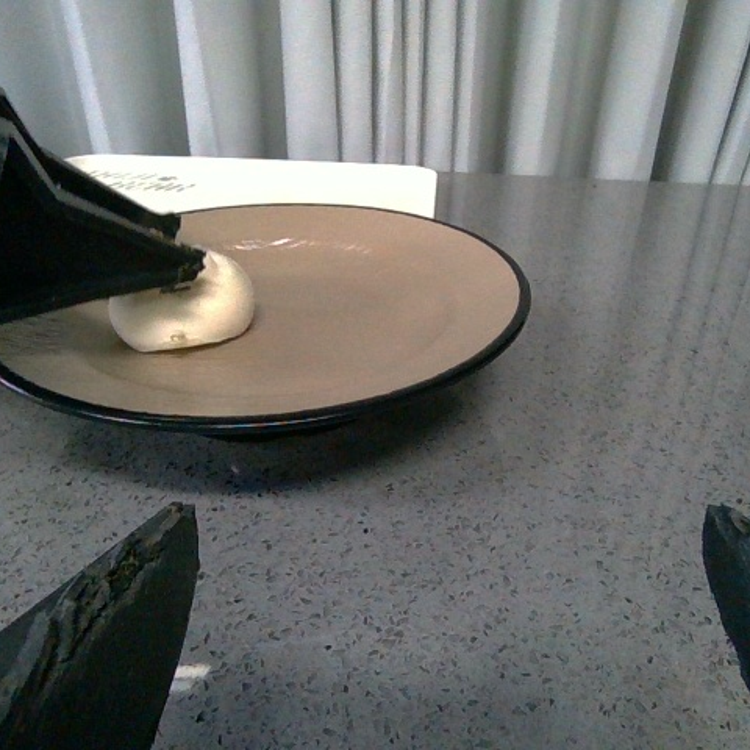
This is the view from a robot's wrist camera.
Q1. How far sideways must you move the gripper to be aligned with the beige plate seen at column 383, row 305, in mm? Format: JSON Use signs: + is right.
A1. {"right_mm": -10}

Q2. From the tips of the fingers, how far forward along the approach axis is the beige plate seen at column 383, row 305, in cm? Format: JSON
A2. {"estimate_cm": 20.7}

